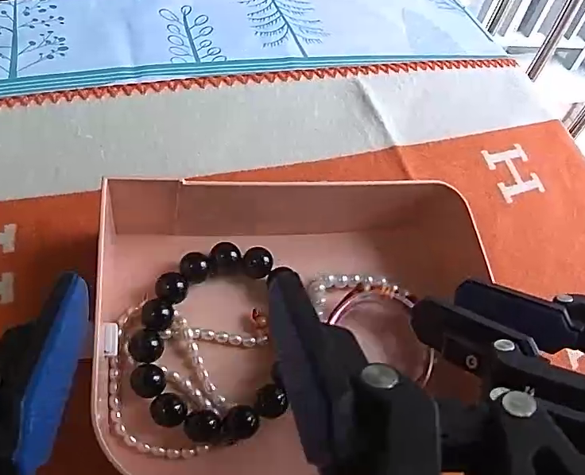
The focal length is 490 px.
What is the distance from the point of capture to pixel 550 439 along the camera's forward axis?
71 millimetres

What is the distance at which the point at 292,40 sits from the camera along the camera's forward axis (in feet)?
1.152

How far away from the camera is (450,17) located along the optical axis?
16.90 inches

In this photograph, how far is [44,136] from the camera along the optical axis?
254 mm

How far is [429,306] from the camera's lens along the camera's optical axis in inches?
7.27

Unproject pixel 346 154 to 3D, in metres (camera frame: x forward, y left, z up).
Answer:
(0.302, -0.034, 0.051)

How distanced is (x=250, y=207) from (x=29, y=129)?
14.5 cm

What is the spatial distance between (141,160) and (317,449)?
220 mm

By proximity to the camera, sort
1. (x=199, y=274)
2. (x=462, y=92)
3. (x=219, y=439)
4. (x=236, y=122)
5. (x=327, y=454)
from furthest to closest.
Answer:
(x=462, y=92)
(x=236, y=122)
(x=199, y=274)
(x=219, y=439)
(x=327, y=454)

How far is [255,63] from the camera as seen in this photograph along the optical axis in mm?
328

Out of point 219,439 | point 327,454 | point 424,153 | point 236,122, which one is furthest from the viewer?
point 424,153

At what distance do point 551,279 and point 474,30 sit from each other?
26.2 centimetres

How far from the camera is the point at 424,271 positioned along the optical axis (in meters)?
0.262

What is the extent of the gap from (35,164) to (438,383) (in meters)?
0.247

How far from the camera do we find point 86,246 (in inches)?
9.08

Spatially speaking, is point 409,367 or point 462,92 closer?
point 409,367

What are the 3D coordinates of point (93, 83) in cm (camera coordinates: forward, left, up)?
(28.6, 12.7, 9.9)

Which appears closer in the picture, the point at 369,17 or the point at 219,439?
the point at 219,439

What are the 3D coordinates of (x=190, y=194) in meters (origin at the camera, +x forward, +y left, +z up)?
(0.215, 0.046, 0.019)

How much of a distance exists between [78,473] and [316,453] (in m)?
0.151

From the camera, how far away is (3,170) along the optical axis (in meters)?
0.237

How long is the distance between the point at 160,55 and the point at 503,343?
280mm

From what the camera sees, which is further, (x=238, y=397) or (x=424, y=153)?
(x=424, y=153)
